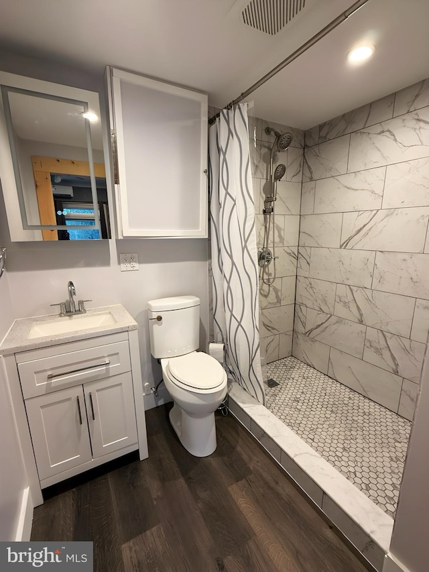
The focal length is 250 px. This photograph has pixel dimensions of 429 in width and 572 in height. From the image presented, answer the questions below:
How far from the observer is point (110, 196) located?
1637mm

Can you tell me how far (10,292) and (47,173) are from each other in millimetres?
717

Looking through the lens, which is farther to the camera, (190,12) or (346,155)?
(346,155)

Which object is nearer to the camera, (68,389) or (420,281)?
(68,389)

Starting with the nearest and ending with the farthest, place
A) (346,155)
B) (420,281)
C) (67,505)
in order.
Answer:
(67,505), (420,281), (346,155)

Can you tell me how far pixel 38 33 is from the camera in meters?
1.18

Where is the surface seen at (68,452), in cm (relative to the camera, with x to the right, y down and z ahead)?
(-78, 90, 135)

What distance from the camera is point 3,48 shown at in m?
1.29

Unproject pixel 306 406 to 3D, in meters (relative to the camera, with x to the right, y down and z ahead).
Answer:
(0.73, 0.95, 1.98)

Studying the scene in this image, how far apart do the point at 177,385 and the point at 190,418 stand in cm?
26

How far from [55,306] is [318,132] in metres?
2.53

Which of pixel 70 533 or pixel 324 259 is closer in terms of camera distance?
pixel 70 533

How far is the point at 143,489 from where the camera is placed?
141 centimetres

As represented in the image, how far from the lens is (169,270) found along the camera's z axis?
6.45 ft

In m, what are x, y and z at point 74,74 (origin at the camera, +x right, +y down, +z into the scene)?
(-0.83, -1.25, 1.48)

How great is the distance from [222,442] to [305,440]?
56cm

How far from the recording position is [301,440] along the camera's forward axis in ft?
5.10

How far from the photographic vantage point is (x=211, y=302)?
2189 millimetres

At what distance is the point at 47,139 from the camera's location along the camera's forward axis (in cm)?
142

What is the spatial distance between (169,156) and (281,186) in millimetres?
1119

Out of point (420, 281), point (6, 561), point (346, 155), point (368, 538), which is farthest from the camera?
point (346, 155)

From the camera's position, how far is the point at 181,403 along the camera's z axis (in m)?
1.52

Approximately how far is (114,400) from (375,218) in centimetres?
218
